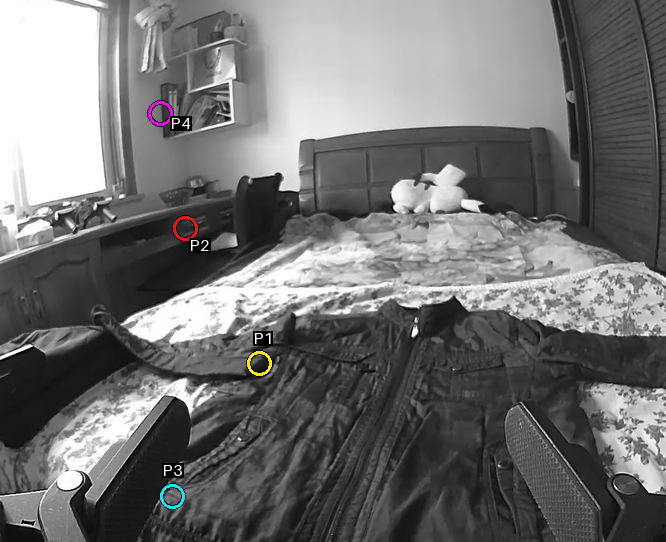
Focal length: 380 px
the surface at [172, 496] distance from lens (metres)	0.3
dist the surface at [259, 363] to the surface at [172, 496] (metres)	0.3
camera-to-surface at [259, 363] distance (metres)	0.6
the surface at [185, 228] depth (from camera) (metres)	1.9
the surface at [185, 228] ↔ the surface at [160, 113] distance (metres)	0.9
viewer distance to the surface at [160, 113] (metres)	2.2
